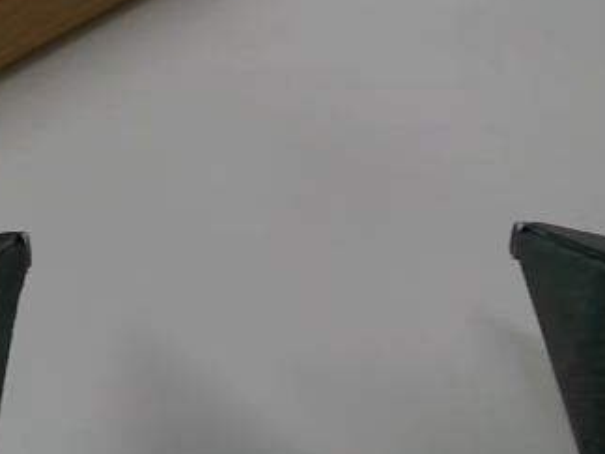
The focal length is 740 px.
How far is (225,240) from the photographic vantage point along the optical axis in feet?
0.514

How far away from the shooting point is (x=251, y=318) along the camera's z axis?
0.474 feet

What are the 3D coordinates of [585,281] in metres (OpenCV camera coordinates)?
(0.032, 0.006, 0.091)

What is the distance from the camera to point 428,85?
0.594 ft

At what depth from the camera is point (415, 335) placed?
5.57 inches

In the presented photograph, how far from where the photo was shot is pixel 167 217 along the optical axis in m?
0.161

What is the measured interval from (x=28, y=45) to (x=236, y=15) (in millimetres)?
57

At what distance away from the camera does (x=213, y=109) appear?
0.180m

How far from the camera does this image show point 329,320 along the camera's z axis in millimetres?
144

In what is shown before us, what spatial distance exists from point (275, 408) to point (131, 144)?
75 millimetres

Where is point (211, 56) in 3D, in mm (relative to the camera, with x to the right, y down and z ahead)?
(-24, -45, 190)

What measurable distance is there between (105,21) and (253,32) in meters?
0.042

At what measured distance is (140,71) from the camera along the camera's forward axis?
0.187 metres

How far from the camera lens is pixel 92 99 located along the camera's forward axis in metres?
0.182

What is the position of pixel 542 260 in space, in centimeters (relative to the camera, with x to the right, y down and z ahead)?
(3.1, 0.4, 10.2)

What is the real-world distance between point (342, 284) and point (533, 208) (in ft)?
0.141

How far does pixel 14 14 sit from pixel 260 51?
6.4cm

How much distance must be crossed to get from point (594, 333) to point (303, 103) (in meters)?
0.105
